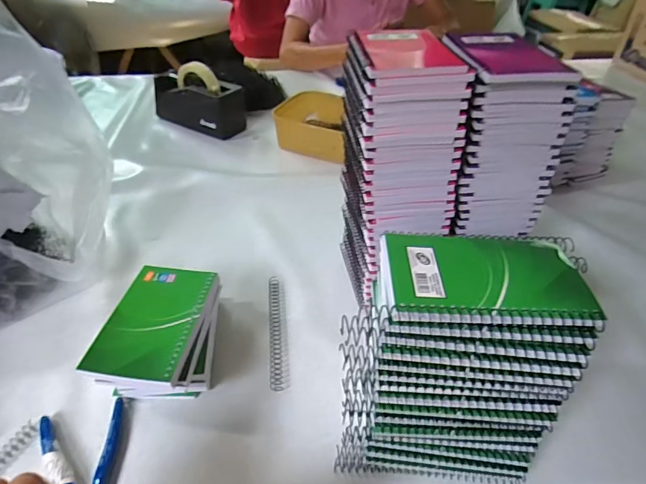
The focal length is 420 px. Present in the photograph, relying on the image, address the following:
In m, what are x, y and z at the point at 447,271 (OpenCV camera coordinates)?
(0.085, 0.020, 0.290)

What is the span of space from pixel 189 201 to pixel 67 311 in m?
0.269

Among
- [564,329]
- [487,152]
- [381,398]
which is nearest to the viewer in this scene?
[564,329]

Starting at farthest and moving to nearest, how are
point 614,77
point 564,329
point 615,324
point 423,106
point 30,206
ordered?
point 614,77 → point 30,206 → point 615,324 → point 423,106 → point 564,329

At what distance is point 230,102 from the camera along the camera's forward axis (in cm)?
83.9

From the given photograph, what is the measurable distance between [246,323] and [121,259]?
0.213m

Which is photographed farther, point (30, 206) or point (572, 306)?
point (30, 206)

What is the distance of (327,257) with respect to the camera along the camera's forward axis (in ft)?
1.931

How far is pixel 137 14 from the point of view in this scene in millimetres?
2013

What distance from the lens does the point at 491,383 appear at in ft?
0.941

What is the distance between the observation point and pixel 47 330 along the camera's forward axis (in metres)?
0.476

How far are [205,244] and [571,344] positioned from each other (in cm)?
47.4

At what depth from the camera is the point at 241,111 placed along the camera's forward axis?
2.864ft

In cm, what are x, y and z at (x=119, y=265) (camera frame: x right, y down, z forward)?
(-26.9, 3.2, 56.0)

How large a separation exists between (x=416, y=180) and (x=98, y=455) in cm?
37.9

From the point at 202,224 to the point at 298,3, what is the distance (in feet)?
2.743

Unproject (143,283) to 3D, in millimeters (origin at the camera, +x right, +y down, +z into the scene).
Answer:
(-181, 41, 426)

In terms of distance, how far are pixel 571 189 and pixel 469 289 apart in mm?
597

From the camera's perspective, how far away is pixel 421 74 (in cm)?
35.2

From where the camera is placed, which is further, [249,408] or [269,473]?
[249,408]

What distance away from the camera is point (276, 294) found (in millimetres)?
527

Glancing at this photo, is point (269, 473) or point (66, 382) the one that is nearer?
point (269, 473)

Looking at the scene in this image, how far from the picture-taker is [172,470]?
1.226 feet
